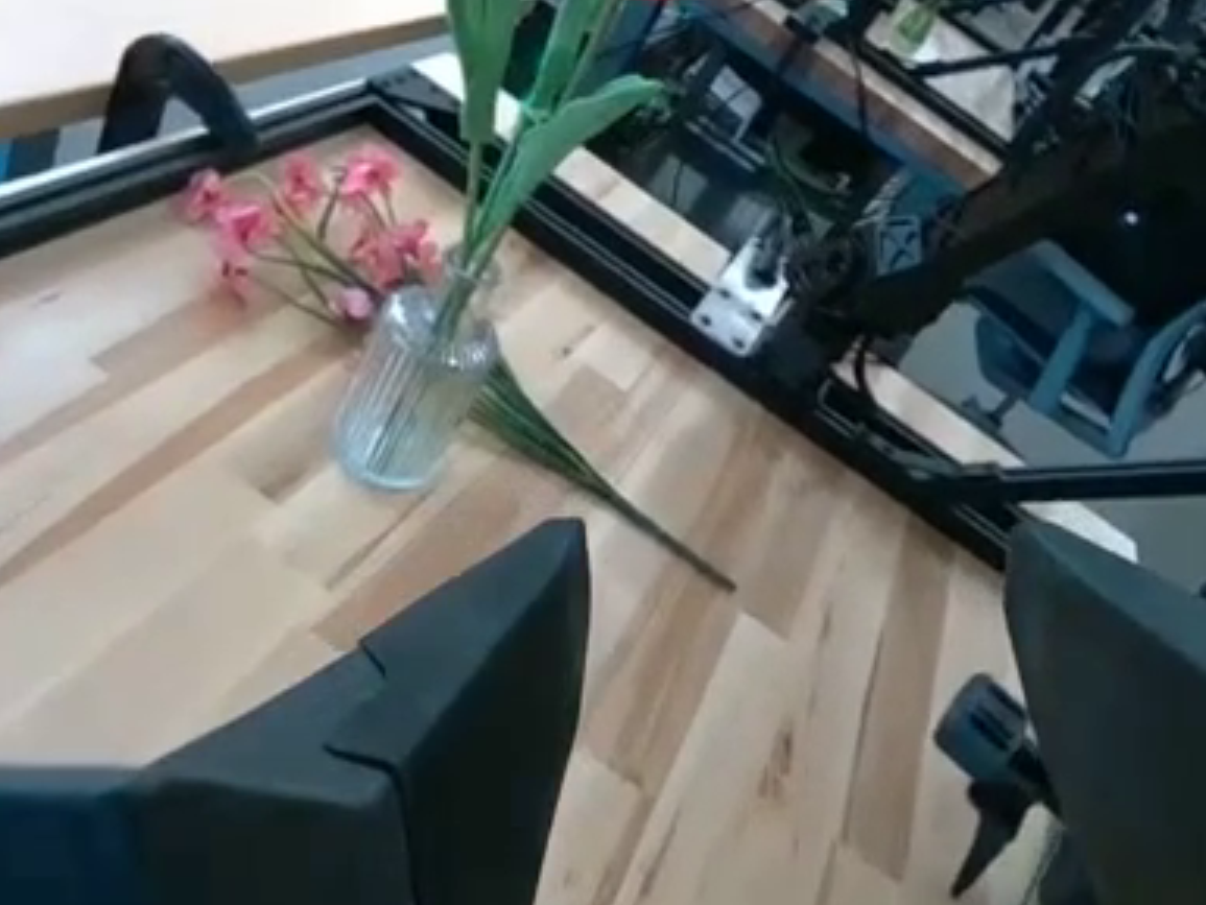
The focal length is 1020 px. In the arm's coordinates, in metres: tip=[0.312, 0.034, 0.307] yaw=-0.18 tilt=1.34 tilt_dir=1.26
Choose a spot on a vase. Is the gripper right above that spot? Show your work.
Vase: at (430, 352)
Going straight down, the gripper lands: below the picture
Error right in the picture ~ -0.040 m
Error up in the picture ~ 0.311 m
Picture right, in the arm's axes = (cos(yaw), sin(yaw)) = (cos(-0.18), sin(-0.18)) = (0.984, -0.179)
Picture up, in the arm's axes = (-sin(yaw), cos(yaw)) = (0.179, 0.984)
Move = error right * picture right + error up * picture up = -0.040 * (0.984, -0.179) + 0.311 * (0.179, 0.984) = (0.016, 0.313) m
Goal = tip + move = (0.312, 0.034) + (0.016, 0.313) = (0.328, 0.347) m
Length of the move = sqrt(0.016**2 + 0.313**2) = 0.313 m
Lined up (within 0.02 m)? 0.313 >= 0.02, so no
